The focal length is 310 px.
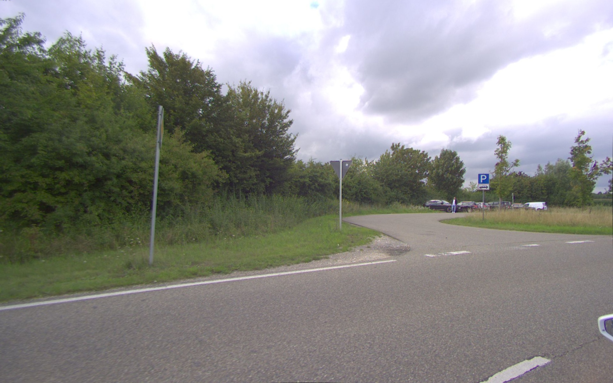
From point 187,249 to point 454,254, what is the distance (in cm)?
662

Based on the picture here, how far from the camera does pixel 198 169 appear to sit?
11836 millimetres

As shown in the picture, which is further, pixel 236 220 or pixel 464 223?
pixel 464 223

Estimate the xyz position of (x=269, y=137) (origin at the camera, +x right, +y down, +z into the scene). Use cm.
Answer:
(-247, -338, 1954)

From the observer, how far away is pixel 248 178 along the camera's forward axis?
17470 millimetres

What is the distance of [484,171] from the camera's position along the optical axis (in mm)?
18736

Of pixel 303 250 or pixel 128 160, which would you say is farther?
pixel 128 160

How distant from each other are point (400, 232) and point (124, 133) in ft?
31.8

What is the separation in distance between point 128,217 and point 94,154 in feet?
7.12

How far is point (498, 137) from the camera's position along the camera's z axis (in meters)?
21.8

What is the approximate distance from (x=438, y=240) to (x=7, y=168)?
11919 millimetres

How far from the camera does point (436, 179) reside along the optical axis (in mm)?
59484

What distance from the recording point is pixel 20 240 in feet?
22.8

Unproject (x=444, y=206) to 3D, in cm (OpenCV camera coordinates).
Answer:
(1725, 157, 3987)

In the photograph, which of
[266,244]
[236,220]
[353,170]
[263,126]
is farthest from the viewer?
[353,170]

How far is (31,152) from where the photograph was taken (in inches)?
330

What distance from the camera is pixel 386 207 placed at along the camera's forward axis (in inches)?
1279

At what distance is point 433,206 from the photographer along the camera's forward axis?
40996 mm

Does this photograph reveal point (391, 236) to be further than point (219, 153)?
No

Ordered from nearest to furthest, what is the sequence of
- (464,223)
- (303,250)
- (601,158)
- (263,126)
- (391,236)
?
(303,250) → (391,236) → (464,223) → (263,126) → (601,158)

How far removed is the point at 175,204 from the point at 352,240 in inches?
283

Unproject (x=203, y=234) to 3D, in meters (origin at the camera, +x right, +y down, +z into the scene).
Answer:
(-3.35, 1.25, 10.03)

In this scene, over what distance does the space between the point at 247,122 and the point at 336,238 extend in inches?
402
